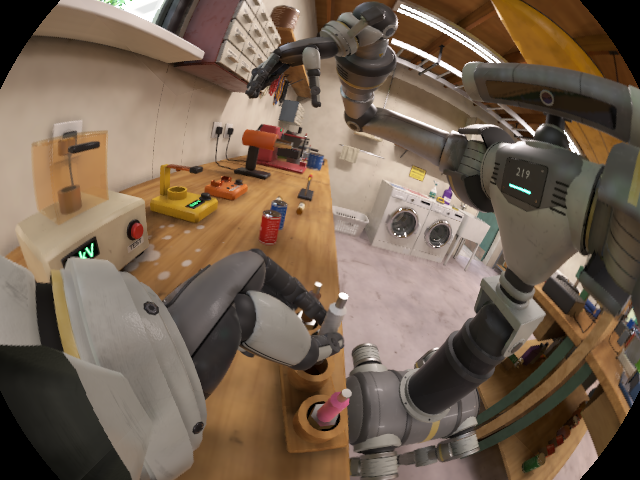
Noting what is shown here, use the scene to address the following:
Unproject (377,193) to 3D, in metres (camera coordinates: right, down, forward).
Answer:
(0.857, -0.693, 3.049)

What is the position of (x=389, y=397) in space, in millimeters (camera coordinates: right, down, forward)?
(190, 431, 450)

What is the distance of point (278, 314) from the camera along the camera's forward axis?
0.076m

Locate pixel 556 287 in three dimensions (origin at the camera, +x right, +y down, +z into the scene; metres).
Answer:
(1.077, 0.216, 0.515)

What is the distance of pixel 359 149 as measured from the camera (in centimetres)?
267.9

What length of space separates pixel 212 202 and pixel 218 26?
578 millimetres

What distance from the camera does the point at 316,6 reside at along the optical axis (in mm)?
1352

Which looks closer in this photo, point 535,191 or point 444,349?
point 535,191

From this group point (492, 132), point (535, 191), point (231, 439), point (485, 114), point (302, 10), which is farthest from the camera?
point (485, 114)

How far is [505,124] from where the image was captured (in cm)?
191.3

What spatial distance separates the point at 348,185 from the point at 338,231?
703 mm

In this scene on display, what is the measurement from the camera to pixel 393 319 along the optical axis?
160.2 centimetres

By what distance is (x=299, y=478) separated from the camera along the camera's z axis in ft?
0.285

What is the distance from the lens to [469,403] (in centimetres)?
42.9

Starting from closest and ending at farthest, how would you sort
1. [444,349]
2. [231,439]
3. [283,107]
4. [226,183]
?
[231,439] < [444,349] < [226,183] < [283,107]

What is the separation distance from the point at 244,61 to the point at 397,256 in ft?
8.895

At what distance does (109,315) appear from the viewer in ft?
0.075

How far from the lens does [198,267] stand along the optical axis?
0.277m

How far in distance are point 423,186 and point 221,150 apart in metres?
2.917

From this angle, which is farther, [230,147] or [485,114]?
[485,114]

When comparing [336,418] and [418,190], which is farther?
[418,190]

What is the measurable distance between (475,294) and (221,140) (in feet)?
10.673

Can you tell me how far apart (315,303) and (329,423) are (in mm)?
92
